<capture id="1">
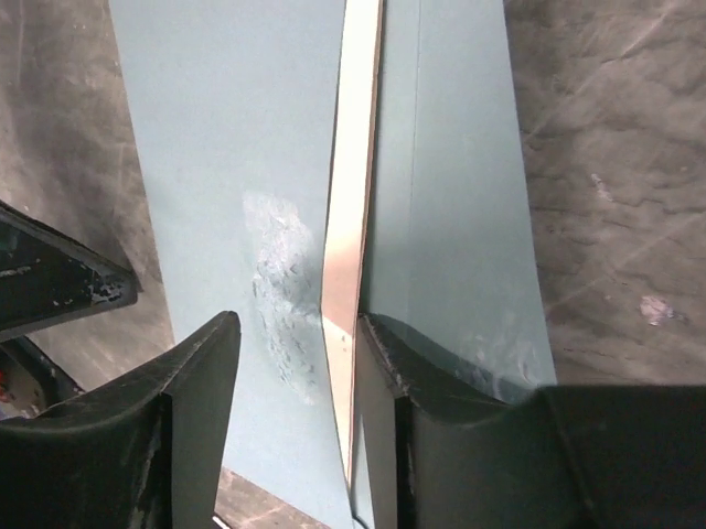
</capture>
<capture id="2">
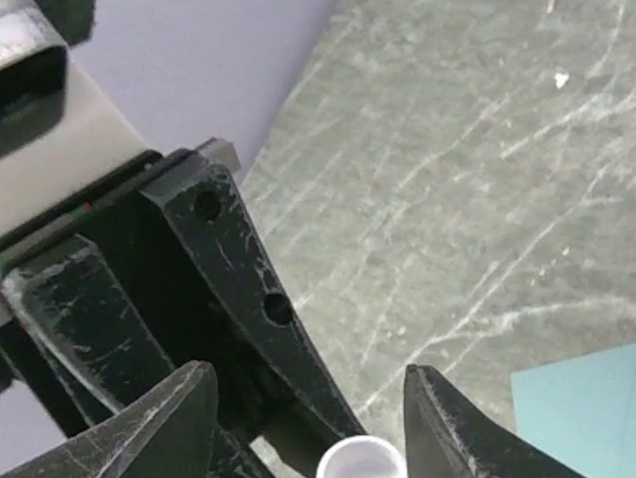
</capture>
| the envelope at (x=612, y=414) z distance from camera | 41 cm |
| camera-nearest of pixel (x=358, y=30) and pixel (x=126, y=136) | pixel (x=126, y=136) |
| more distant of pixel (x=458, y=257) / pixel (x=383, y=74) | pixel (x=383, y=74) |
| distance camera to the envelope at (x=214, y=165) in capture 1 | 16 cm |
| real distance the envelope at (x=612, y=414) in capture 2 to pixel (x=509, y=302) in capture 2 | 11 cm |
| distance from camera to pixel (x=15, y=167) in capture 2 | 18 cm |
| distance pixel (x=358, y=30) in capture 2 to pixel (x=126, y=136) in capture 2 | 58 cm |
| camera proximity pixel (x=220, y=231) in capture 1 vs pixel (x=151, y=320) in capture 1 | pixel (x=220, y=231) in capture 1 |
